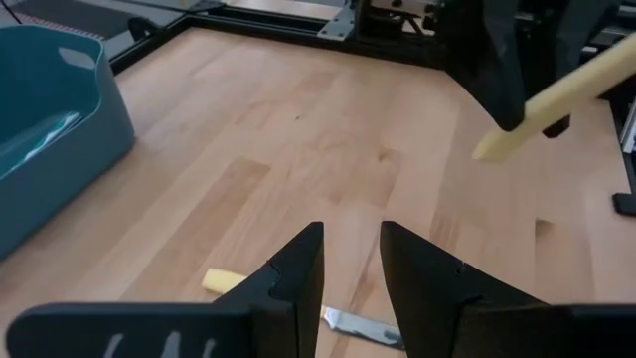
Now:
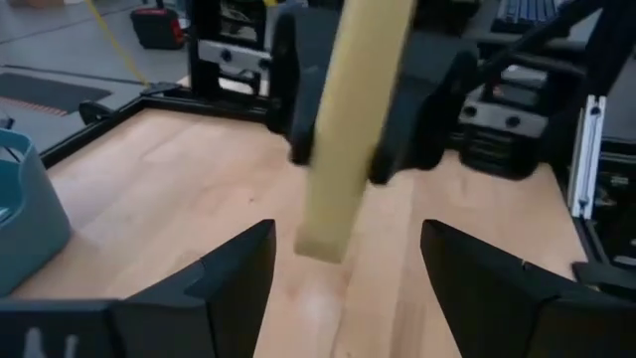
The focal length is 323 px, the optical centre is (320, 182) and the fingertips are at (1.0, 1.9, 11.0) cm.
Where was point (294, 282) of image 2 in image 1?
[338, 191]
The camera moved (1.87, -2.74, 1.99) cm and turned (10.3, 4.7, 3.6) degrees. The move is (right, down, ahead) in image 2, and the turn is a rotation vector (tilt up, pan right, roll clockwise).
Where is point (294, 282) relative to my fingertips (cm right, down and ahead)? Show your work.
Match in image 1: (338, 191)
Lens distortion: small
With the camera's turn undone = (338, 191) rotated by (-10.3, -4.7, -3.6) degrees = (314, 250)
Shift in y = 250 - 282 = -32 px
Pixels from centre = 250 - 182 = 68 px
Depth = (focal length * move down - pixels from centre * move ahead) / shift = (323 * (-2.74) - 68 * 1.99) / (-32) = (-885.02 - 135.32) / (-32) = -1020.34 / (-32) = 31.9 cm
Right of the camera = (x - centre x) * depth / focal length = (294 - 320) * 31.9 / 323 = -2.6 cm
Down from the camera = (y - centre y) * depth / focal length = (282 - 182) * 31.9 / 323 = 9.9 cm
Offset = (right, down, depth) - fingertips = (-2.6, 9.9, 31.9) - (1.0, 1.9, 11.0) = (-3.6, 8.0, 20.9) cm
Between the fingers? no
